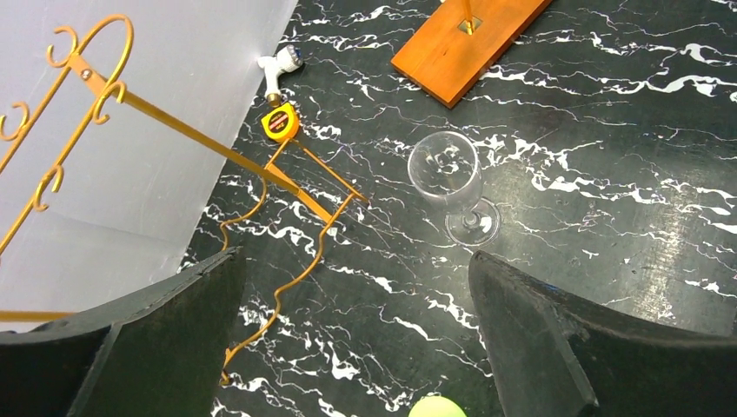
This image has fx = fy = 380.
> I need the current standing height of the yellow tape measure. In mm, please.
20
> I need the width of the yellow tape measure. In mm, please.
60
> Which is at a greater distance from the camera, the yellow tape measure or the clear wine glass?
yellow tape measure
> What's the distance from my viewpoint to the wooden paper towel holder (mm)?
524
